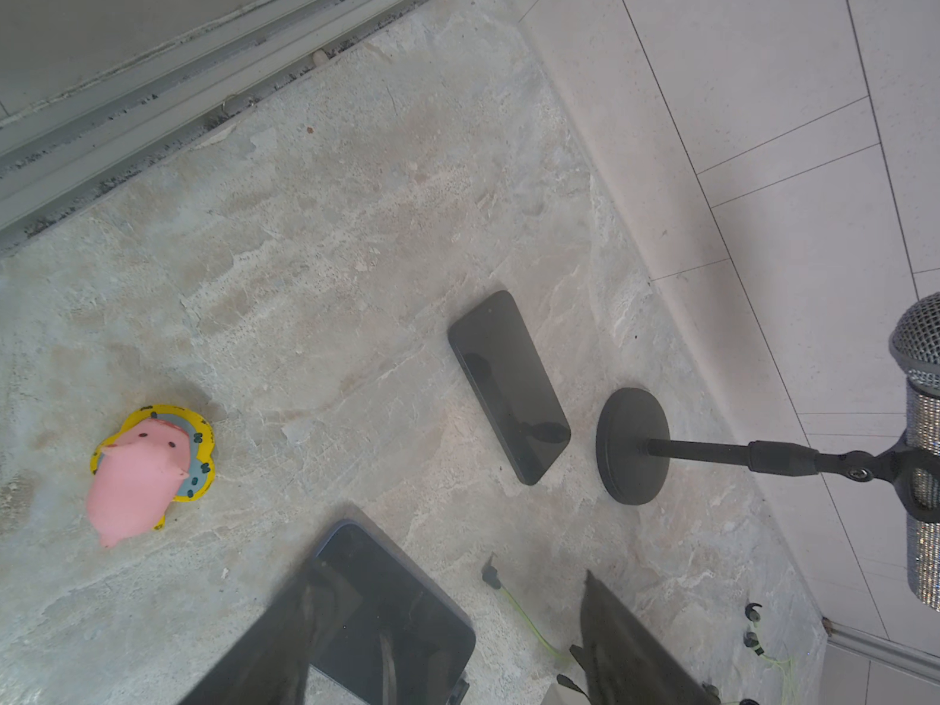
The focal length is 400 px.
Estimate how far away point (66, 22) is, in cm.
18.9
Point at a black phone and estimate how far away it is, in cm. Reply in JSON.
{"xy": [492, 342], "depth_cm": 31.4}
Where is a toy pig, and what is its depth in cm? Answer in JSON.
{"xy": [140, 476], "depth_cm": 16.4}
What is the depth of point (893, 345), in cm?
22.0
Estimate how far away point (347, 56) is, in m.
0.272
